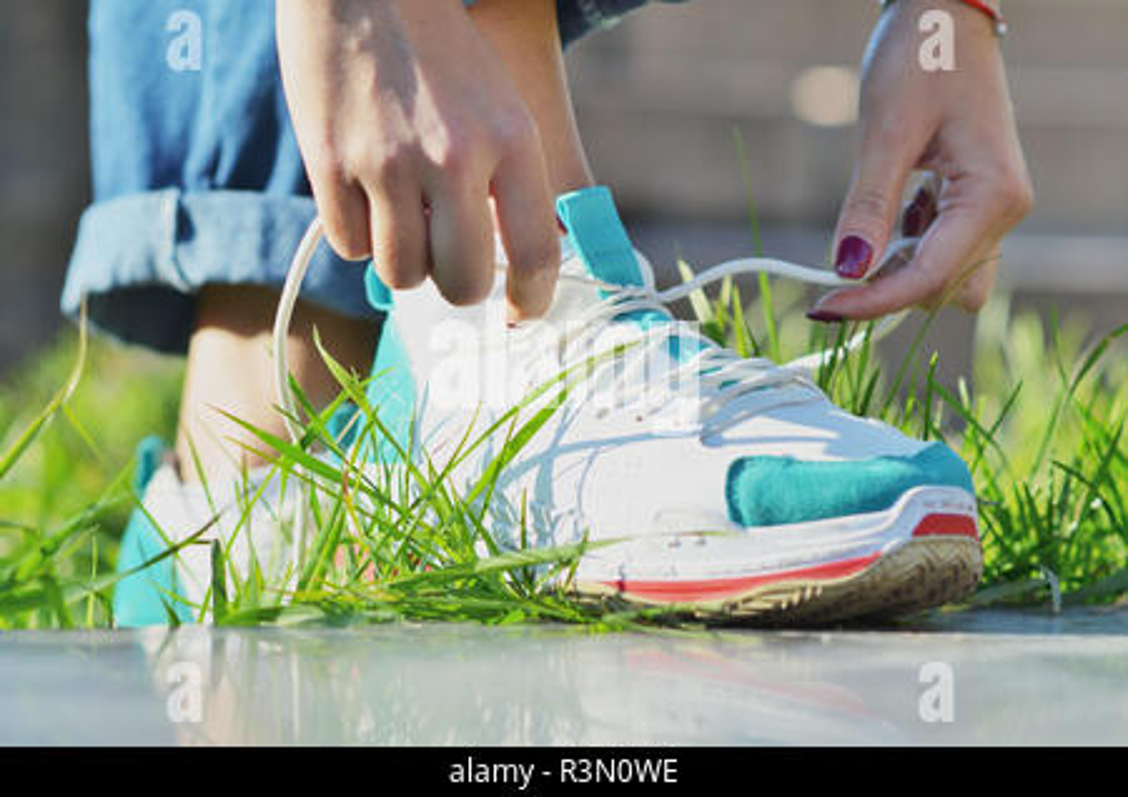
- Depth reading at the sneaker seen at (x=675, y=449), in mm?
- about 751 mm
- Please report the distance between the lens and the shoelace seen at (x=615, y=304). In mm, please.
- about 798 mm
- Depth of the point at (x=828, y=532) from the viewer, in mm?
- about 715 mm
